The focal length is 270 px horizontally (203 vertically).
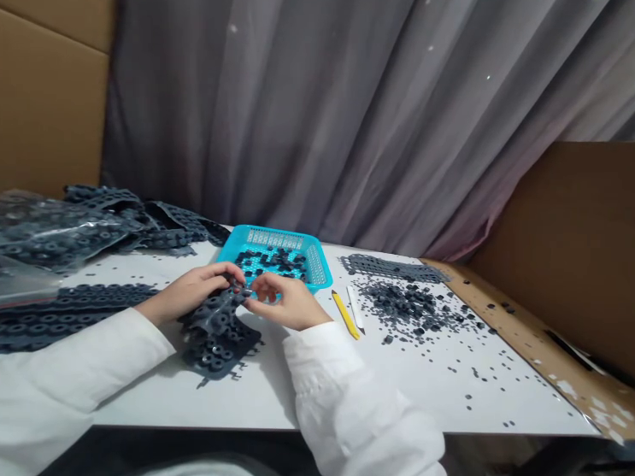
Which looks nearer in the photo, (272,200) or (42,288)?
(42,288)

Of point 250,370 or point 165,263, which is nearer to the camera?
point 250,370

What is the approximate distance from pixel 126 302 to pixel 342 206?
1.783 ft

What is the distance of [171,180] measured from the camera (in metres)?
0.693

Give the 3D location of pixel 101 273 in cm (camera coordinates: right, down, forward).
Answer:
(-35.0, 7.6, 44.7)

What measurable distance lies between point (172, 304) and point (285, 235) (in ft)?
1.370

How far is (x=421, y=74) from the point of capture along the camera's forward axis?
1.897ft

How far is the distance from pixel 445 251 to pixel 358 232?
31.1cm

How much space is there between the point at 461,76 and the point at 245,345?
0.835 meters

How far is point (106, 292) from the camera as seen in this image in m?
0.384

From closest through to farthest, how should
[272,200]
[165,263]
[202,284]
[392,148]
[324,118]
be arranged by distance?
[202,284] → [165,263] → [324,118] → [392,148] → [272,200]

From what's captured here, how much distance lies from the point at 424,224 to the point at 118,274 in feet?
2.539

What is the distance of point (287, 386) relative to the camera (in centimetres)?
32.1

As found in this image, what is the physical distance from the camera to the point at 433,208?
787 mm

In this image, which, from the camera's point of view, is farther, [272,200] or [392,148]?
[272,200]

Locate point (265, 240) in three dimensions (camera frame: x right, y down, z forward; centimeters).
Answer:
(-13.0, 0.7, 68.2)

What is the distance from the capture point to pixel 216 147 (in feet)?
2.067

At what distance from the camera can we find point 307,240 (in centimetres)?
69.3

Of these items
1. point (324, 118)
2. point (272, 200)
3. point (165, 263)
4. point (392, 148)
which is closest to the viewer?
point (165, 263)

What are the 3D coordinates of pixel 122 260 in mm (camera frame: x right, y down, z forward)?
(-352, 54, 496)

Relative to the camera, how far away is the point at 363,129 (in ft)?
2.043

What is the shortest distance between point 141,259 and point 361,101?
0.628m

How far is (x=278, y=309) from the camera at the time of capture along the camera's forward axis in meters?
0.326
